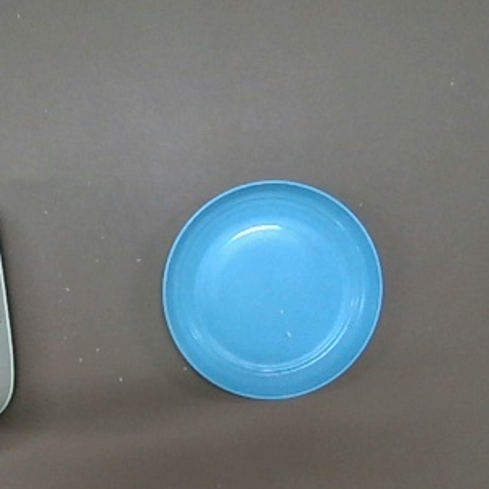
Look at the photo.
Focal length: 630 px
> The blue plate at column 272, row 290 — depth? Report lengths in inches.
Approximately 22.8 inches.
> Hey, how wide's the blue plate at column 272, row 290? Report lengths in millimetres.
Approximately 199 millimetres.
